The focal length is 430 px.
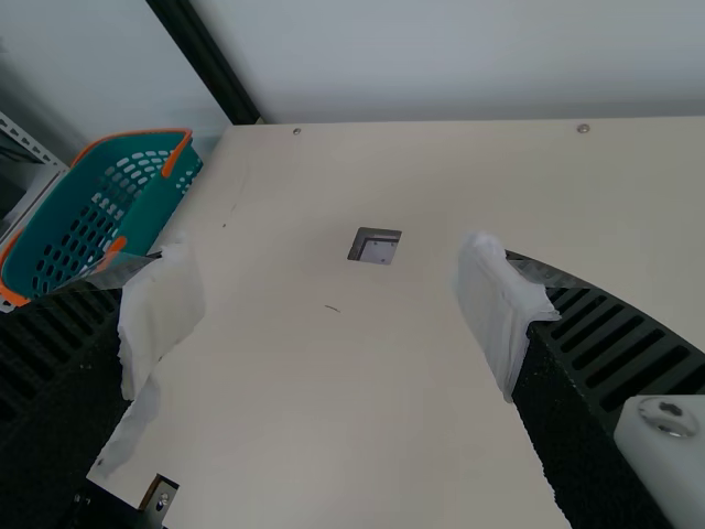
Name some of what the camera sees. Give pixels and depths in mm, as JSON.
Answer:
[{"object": "teal basket", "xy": [83, 226], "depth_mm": 831}]

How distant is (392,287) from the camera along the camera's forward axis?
516 mm

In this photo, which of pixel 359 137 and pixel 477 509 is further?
pixel 359 137

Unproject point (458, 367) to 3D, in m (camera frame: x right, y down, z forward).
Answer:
(0.107, 0.106, 0.441)

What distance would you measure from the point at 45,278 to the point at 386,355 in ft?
2.19

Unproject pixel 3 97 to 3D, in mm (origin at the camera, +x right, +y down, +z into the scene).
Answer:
(-940, -447, 1150)

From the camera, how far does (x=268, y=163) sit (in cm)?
71.9

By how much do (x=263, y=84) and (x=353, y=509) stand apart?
2.231 feet

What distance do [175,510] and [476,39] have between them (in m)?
0.67

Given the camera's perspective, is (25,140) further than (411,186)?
Yes

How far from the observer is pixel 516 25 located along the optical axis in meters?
0.53

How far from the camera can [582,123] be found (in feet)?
1.78

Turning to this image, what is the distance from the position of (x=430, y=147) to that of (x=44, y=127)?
1.18m

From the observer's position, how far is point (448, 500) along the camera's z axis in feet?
1.26

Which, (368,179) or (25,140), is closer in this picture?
(368,179)

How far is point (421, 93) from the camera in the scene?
0.66 meters

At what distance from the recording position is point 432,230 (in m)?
0.54

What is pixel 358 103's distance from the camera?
2.377ft
